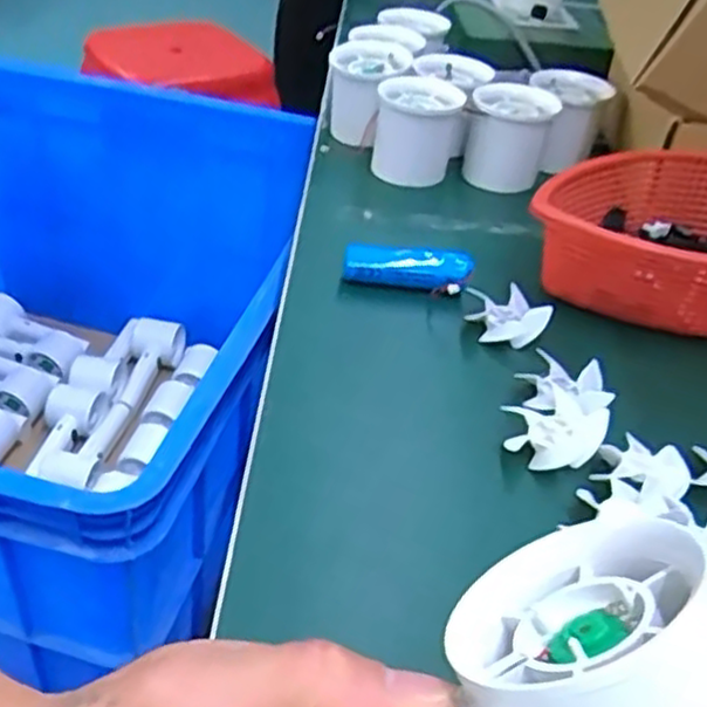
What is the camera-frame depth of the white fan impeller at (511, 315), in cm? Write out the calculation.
Edges: (464, 316), (552, 316)
Real size parallel to the image plane ≈ 4.5 cm
Size in the image = 552 - 464 = 88 px
Focal length ≈ 810 px
Depth = focal length · real size / size in the image = 810 · 4.5 / 88 = 41.4 cm
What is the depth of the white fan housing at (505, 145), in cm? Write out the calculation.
Edges: (511, 82), (511, 194)
Real size parallel to the image plane ≈ 7.5 cm
Size in the image = 194 - 82 = 112 px
Depth = focal length · real size / size in the image = 810 · 7.5 / 112 = 54.2 cm
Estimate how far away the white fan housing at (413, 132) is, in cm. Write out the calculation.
Edges: (416, 75), (416, 189)
Real size parallel to the image plane ≈ 7.6 cm
Size in the image = 189 - 75 = 114 px
Depth = focal length · real size / size in the image = 810 · 7.6 / 114 = 54.0 cm
